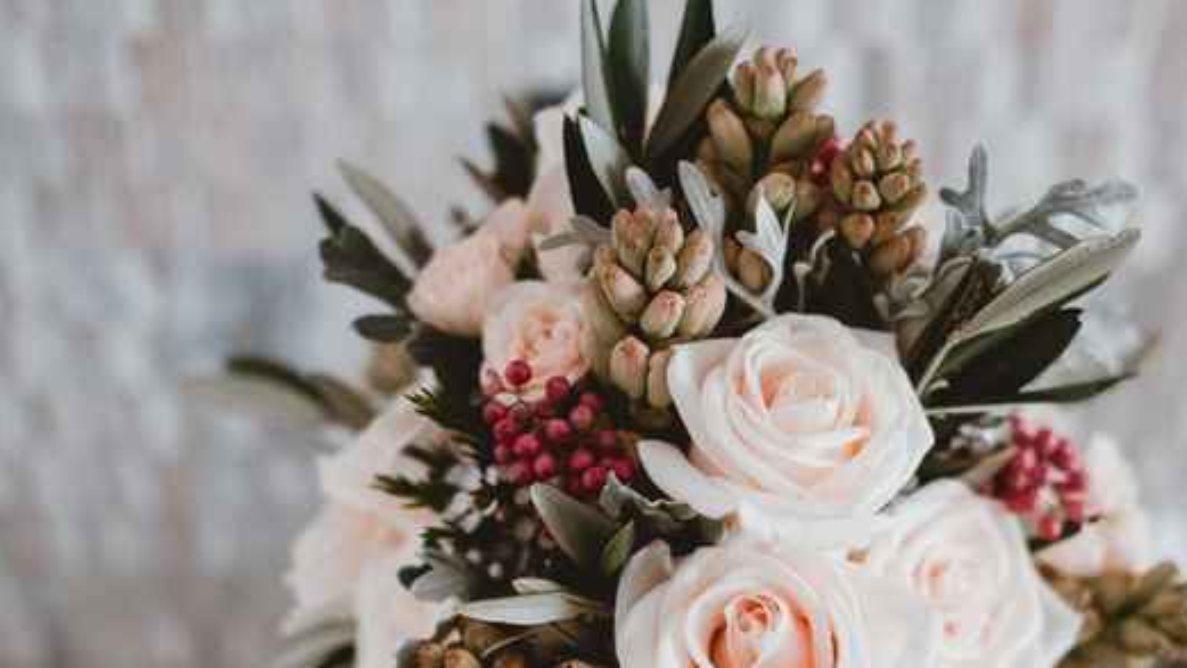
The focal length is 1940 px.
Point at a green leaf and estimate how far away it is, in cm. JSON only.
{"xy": [1053, 281], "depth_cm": 47.3}
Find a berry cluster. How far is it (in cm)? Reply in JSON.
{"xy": [552, 434], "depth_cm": 46.8}
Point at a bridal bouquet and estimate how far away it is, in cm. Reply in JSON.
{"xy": [727, 504], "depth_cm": 45.3}
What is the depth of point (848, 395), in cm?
45.8
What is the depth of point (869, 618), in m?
0.463
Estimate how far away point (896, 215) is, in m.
0.482
